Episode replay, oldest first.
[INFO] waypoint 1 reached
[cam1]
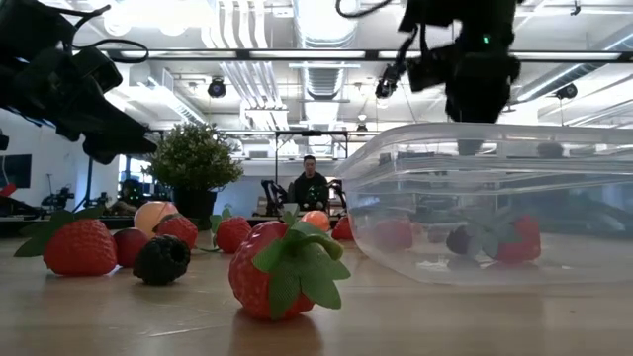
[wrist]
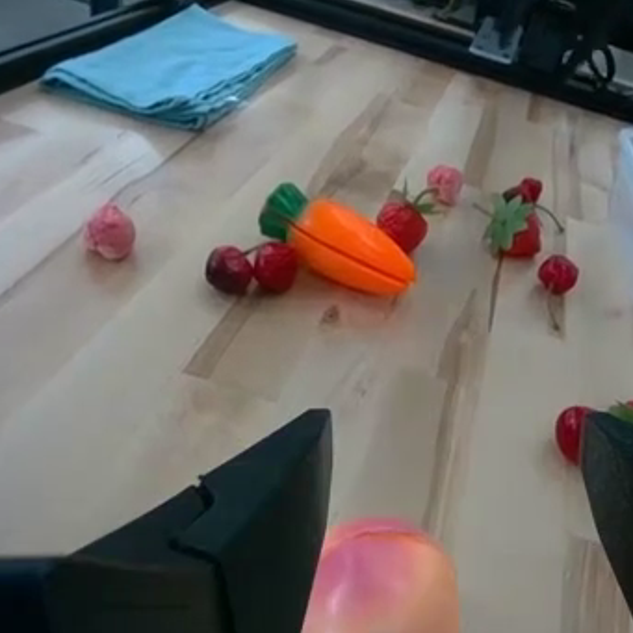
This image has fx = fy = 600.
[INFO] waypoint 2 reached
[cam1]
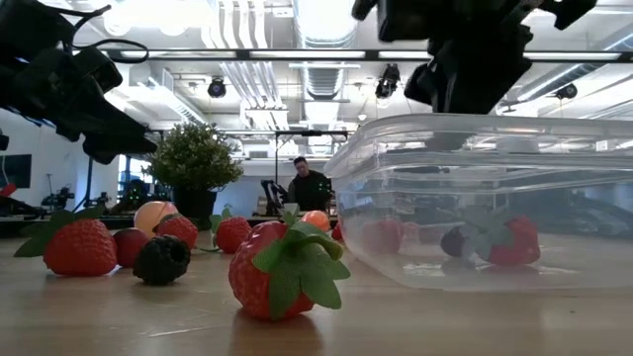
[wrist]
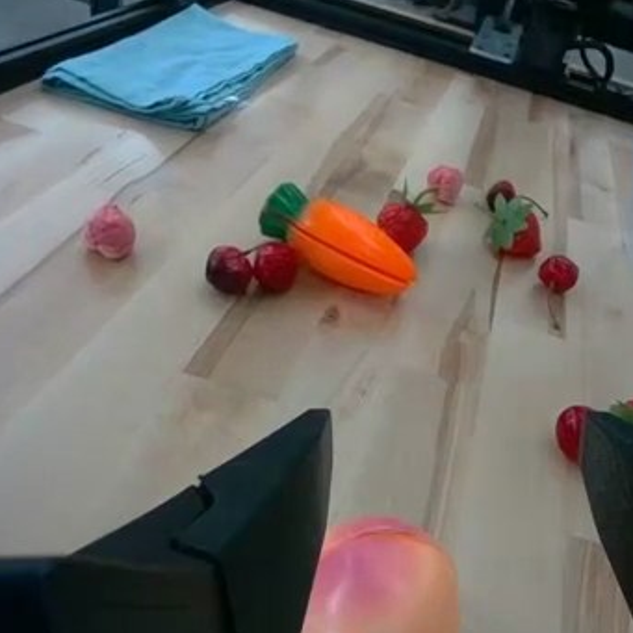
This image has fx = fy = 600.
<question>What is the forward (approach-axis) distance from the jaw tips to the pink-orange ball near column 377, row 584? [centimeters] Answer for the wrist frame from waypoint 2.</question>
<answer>5.2</answer>
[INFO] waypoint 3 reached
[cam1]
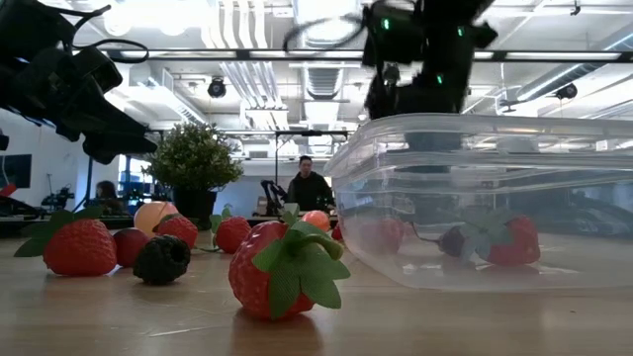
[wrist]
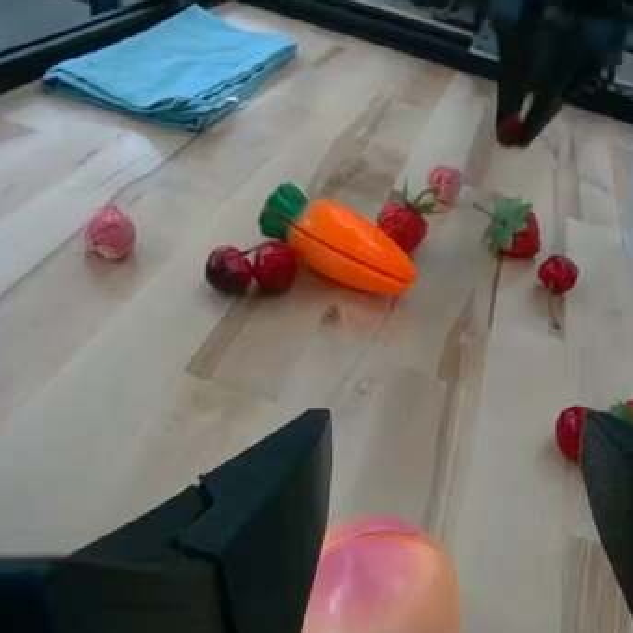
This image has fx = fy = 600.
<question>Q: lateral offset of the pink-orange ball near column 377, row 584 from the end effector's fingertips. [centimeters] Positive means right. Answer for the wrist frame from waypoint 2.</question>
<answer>-1.9</answer>
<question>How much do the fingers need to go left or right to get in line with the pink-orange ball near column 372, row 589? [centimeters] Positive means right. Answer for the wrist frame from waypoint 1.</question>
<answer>-2.0</answer>
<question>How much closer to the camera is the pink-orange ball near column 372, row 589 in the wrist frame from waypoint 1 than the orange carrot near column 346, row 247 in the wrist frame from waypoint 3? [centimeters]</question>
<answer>15.0</answer>
